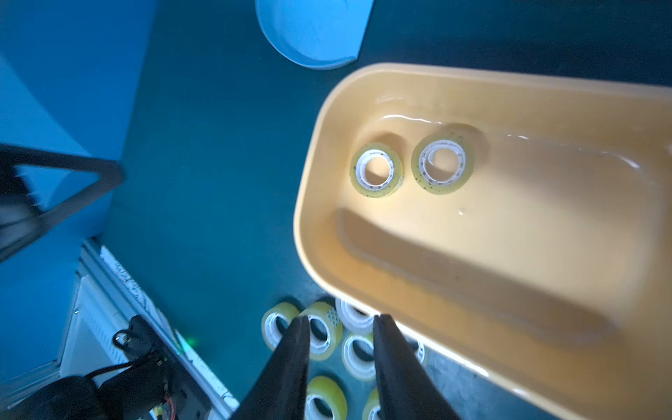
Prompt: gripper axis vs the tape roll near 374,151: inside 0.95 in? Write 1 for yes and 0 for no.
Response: 0

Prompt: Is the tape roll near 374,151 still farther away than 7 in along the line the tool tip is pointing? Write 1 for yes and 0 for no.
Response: 0

